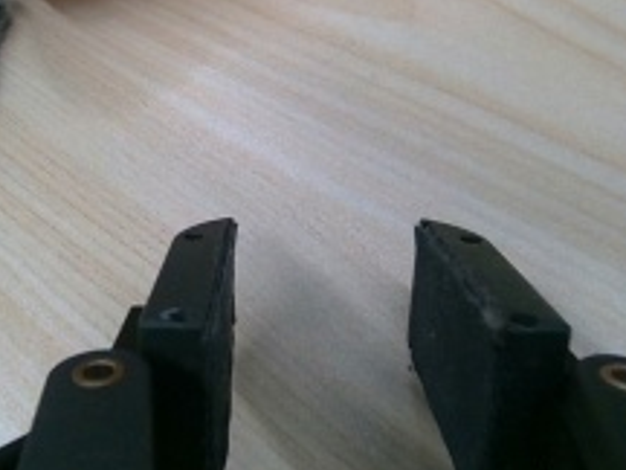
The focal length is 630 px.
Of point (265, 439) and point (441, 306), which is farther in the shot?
point (265, 439)

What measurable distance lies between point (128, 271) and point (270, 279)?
28mm

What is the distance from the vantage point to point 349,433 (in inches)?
4.29

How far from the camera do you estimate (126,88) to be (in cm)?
14.2

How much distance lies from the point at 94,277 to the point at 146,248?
0.46 inches

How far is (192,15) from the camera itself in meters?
0.150

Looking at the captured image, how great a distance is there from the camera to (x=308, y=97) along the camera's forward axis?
138 mm

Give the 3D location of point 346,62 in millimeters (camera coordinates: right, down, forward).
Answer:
(7, -39, 142)

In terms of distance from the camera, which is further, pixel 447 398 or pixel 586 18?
pixel 586 18

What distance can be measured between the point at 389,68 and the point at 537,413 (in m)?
0.090

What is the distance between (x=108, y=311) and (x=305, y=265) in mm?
39

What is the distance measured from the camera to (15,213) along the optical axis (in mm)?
130

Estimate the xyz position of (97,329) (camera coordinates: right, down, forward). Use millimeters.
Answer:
(-41, 18, 118)

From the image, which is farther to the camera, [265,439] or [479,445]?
[265,439]

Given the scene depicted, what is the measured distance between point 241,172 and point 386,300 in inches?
1.57

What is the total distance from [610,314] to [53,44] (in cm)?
13.4

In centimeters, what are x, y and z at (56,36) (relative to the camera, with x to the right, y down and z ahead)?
(-6.3, -4.9, 14.9)

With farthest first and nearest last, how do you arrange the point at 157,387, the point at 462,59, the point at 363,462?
the point at 462,59, the point at 363,462, the point at 157,387

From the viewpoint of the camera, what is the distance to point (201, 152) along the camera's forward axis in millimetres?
134

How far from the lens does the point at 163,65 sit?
14.4 cm

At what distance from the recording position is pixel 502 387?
0.070m

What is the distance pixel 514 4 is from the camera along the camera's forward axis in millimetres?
147

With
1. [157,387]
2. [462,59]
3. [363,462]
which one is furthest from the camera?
[462,59]
